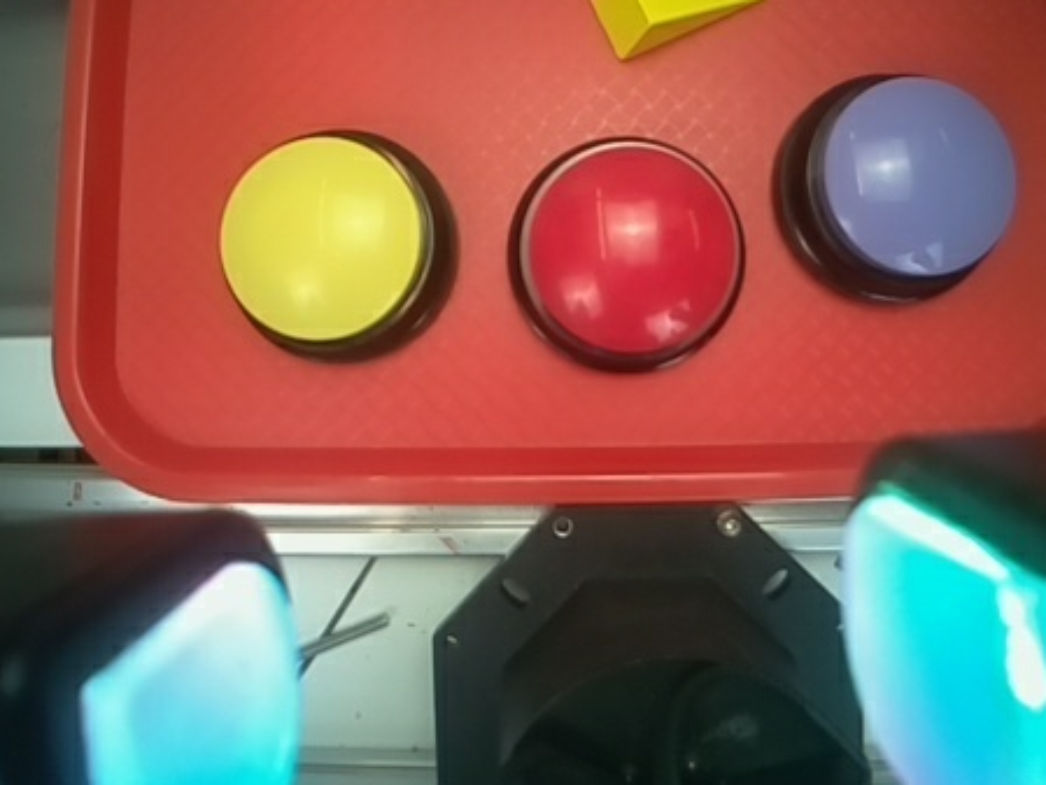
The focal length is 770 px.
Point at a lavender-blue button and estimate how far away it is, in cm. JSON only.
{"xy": [902, 182], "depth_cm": 26.4}
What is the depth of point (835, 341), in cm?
29.3
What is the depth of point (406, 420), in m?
0.29
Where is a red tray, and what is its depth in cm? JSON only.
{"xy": [567, 469], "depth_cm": 27.6}
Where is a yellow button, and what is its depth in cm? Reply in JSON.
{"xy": [331, 243], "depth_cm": 25.7}
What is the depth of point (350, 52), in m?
0.30
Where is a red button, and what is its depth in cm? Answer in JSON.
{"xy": [627, 252], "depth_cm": 26.1}
